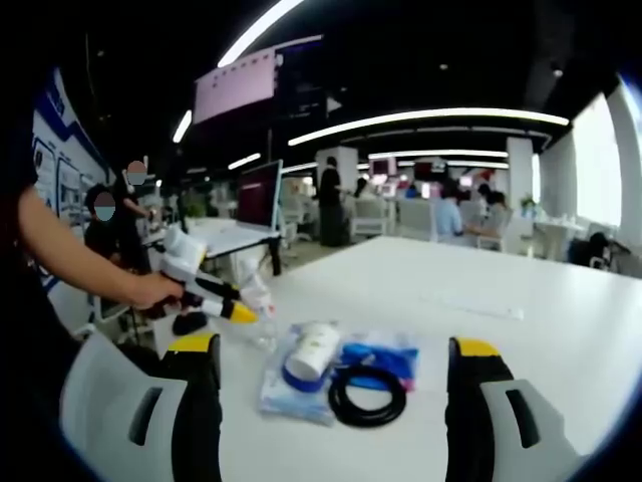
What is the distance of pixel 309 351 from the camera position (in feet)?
0.89

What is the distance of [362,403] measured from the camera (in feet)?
0.78

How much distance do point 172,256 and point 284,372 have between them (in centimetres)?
25.1

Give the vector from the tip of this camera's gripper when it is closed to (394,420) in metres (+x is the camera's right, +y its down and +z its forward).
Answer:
(0.073, 0.177, 0.073)

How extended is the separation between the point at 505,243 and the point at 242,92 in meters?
2.48

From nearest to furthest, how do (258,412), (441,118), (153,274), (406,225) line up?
(258,412) < (153,274) < (406,225) < (441,118)

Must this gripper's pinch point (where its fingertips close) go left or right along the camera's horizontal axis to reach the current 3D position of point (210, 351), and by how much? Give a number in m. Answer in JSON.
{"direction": "left", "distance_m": 0.067}

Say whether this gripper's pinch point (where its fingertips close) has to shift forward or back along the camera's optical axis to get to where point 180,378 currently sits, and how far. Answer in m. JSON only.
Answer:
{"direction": "back", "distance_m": 0.071}

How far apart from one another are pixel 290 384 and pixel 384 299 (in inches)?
13.30

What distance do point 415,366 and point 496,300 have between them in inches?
14.29

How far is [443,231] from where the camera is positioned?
1.97 meters

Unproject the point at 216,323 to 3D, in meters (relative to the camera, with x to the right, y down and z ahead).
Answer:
(-0.276, 0.191, 0.432)

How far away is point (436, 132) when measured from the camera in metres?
4.14

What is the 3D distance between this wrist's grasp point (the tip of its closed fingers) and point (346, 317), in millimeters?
355

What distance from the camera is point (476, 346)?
77mm

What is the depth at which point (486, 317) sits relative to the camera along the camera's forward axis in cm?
37.9

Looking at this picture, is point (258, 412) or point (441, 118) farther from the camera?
point (441, 118)

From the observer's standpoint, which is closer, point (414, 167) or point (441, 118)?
point (414, 167)

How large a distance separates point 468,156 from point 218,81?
582.5 cm

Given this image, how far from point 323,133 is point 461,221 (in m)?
3.78

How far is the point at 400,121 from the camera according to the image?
4279 millimetres

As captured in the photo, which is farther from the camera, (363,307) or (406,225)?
(406,225)

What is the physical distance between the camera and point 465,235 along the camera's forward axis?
6.243 feet

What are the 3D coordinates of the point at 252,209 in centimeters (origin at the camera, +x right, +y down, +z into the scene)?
(-30.2, -13.5, 77.2)

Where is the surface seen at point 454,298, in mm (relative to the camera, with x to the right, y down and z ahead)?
(332, 146, 489)

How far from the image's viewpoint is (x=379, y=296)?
551 millimetres

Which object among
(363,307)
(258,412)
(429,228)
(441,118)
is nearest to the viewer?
(258,412)
